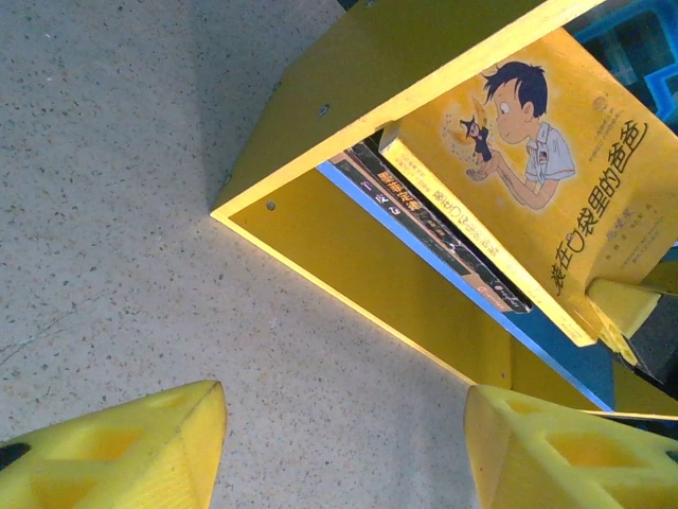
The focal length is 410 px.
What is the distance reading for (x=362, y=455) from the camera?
40.6 centimetres

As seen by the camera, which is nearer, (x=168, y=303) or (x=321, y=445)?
(x=168, y=303)

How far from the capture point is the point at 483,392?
0.272ft

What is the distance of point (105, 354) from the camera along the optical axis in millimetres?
277

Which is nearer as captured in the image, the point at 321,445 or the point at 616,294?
the point at 616,294

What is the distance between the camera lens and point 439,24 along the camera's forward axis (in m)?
0.207

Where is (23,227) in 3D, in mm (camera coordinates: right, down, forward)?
(-202, -17, 261)

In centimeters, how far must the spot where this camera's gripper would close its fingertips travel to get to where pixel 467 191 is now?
18.9

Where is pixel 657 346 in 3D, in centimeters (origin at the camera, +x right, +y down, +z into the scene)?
(20.5, 5.9, 26.3)

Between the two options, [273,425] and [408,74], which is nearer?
[408,74]

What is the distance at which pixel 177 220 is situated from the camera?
0.329 m

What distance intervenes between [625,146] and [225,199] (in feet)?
0.994

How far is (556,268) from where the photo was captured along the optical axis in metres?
0.276

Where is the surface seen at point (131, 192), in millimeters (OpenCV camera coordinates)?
(-157, -46, 310)

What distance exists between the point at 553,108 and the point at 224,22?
0.312 meters

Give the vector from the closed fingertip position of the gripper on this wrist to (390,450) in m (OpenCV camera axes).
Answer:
(0.053, 0.172, 0.339)

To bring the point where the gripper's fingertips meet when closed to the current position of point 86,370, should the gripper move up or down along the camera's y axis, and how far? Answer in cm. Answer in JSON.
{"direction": "down", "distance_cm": 4.2}

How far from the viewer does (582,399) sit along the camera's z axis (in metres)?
0.530

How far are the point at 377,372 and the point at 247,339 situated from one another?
16.0 centimetres

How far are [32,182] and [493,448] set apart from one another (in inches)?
12.27

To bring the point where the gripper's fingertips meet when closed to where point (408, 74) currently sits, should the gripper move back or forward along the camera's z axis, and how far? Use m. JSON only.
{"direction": "forward", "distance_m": 0.108}

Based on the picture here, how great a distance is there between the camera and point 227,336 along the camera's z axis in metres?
0.338

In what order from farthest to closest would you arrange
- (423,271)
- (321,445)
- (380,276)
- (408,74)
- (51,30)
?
1. (423,271)
2. (380,276)
3. (321,445)
4. (51,30)
5. (408,74)

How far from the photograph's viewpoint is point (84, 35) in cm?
30.9

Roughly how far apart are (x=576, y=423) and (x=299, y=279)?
0.338 m

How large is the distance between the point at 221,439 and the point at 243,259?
27.8 cm

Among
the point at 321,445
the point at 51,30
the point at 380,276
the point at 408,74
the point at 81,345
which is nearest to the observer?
the point at 408,74
